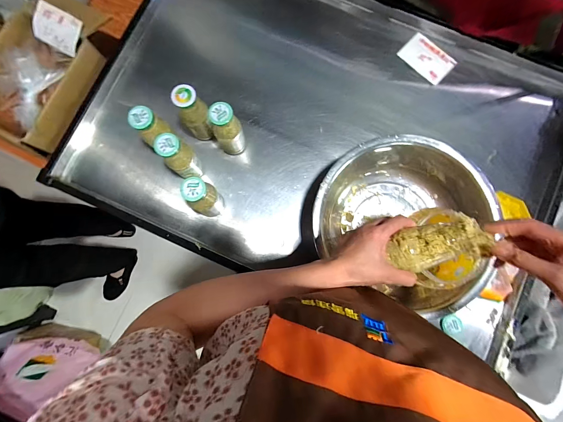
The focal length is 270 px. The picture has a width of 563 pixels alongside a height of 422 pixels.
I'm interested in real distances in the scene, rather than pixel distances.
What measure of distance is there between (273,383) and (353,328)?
3.34 inches

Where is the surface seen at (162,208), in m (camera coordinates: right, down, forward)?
(-0.310, -0.007, 0.693)

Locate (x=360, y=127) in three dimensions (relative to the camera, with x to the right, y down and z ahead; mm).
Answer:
(216, -228, 722)

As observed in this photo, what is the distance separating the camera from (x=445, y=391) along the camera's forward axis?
7.06 inches

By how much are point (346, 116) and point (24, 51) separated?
84.4 centimetres

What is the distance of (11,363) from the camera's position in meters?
1.06

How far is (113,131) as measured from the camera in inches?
28.04

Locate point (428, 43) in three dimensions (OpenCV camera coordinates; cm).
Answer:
(39.9, -45.2, 71.9)

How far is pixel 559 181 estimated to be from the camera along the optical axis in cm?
64.9

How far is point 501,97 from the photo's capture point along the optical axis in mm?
684

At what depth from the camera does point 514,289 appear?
640 mm

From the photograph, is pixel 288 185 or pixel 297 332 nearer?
pixel 297 332

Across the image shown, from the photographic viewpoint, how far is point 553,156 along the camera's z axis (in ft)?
2.22

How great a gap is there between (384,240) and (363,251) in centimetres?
3.6

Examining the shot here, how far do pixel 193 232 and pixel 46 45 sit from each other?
24.68 inches

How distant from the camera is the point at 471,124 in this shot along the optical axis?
0.70 metres

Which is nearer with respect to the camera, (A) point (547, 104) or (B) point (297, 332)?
(B) point (297, 332)

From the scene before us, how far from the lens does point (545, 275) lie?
276mm

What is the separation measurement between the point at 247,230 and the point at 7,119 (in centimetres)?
71.3

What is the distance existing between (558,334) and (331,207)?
0.98m
